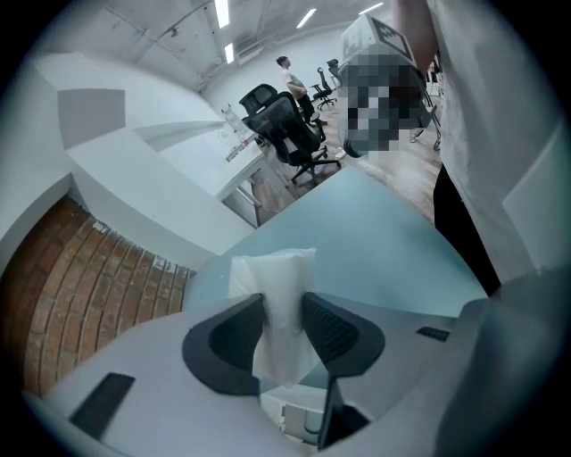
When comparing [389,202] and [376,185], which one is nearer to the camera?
[389,202]

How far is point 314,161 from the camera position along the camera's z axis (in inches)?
60.07

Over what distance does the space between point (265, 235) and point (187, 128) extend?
6.801 ft

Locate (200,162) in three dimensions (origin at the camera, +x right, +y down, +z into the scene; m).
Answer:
(-0.934, -0.745, 1.272)

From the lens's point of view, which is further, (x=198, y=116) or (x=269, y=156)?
(x=269, y=156)

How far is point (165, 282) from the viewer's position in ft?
1.441

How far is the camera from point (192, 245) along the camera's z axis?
19.53 inches

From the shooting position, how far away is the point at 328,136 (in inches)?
78.86

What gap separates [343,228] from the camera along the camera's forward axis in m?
0.260

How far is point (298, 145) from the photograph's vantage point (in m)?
1.186

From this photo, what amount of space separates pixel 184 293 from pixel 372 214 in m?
0.734

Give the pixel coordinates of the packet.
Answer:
(276, 303)

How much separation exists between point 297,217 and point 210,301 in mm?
373

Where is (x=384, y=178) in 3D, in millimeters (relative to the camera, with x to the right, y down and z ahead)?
(935, -462, 1037)

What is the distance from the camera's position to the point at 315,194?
1.170 ft

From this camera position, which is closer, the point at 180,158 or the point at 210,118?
the point at 180,158

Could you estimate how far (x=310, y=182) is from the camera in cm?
162.1

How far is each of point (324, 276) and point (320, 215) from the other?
14.1cm
